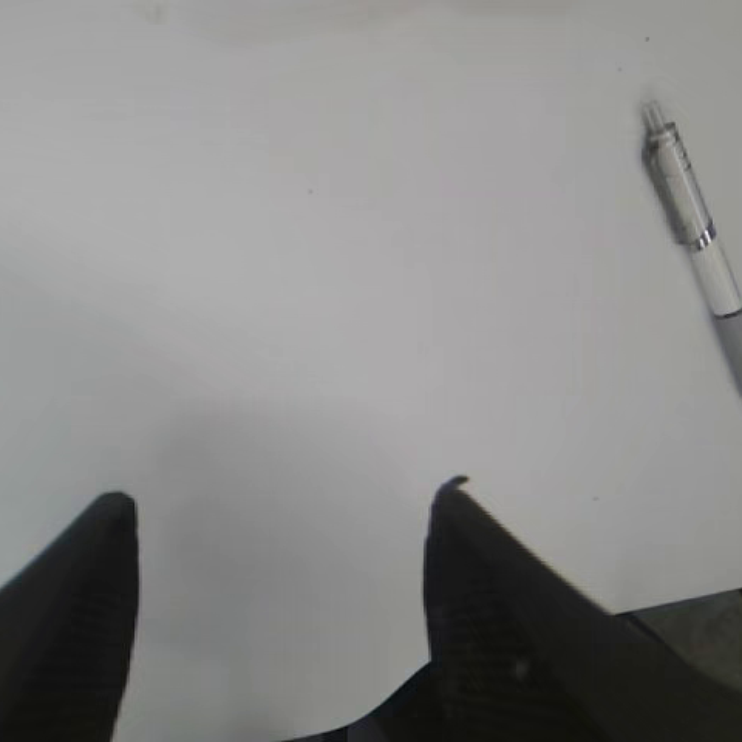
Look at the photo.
For the TCP to reach the pen located at (668, 163), what translation is needed in the TCP frame?
A. 16 centimetres to the right, 3 centimetres up, 22 centimetres forward
B. 16 centimetres to the left, 3 centimetres up, 22 centimetres forward
C. 16 centimetres to the right, 3 centimetres down, 22 centimetres forward
D. 16 centimetres to the left, 3 centimetres down, 22 centimetres forward
A

